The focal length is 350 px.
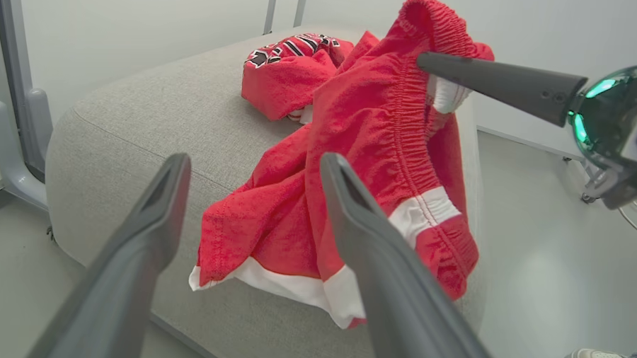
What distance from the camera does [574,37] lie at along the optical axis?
121.5 cm

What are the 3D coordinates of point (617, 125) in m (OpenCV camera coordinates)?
(0.115, -0.021, 0.145)

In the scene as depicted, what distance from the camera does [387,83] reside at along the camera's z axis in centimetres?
21.5

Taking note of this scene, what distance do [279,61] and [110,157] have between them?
22.5cm

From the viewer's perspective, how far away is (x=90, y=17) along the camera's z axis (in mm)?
630

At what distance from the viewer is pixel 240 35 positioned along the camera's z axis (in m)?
1.268

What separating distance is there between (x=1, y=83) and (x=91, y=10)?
0.236 metres

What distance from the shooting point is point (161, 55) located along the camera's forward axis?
895 millimetres

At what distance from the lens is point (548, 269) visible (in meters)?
0.941

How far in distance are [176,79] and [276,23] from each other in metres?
1.134

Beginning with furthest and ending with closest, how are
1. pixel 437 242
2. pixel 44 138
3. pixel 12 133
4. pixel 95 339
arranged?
pixel 44 138 > pixel 12 133 > pixel 437 242 > pixel 95 339

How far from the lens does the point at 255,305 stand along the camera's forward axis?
1.173ft

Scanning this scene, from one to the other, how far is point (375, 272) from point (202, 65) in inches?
21.85

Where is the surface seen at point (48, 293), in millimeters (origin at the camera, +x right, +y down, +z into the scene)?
(-451, 198, 535)

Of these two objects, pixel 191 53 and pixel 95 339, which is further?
pixel 191 53

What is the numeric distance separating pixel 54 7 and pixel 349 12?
106.2cm

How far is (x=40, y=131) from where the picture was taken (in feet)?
2.045

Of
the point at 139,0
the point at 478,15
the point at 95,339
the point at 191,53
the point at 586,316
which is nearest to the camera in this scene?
the point at 95,339

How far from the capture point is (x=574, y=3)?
1.157 meters

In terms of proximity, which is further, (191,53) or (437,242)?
(191,53)

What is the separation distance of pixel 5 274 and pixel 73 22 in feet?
1.618

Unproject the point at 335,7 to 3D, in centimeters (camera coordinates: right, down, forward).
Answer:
(7.4, -68.9, 134.1)
